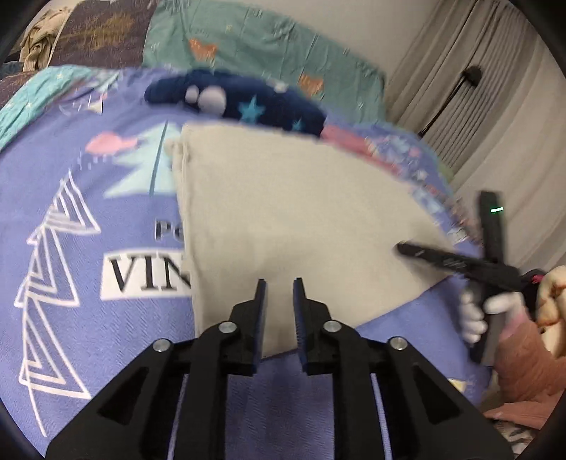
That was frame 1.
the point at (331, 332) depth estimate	7.3 cm
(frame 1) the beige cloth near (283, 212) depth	20.4 cm
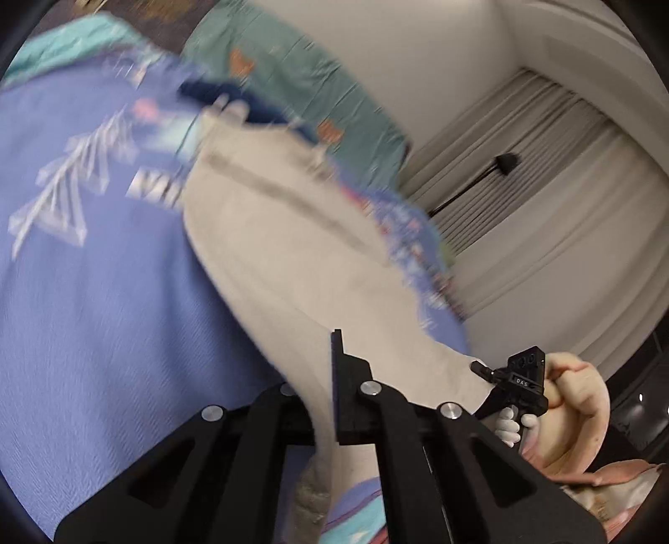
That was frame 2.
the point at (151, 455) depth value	4.3 cm
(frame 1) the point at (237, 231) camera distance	16.6 cm
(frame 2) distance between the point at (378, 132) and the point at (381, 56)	49.2 cm
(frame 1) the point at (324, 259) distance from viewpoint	18.5 cm
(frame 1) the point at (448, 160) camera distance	102.1 cm
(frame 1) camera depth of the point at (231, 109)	36.1 cm
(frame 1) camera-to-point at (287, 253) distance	17.3 cm
